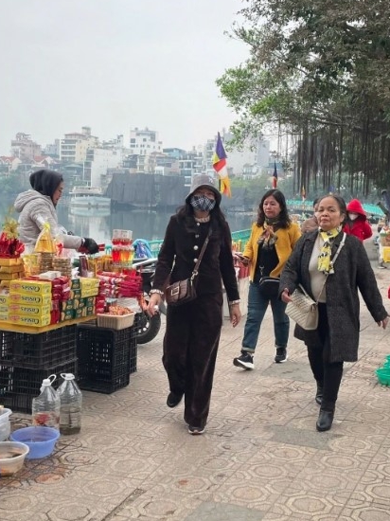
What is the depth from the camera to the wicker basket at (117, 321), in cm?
589.5
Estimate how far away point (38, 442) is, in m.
4.609
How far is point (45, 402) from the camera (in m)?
4.848
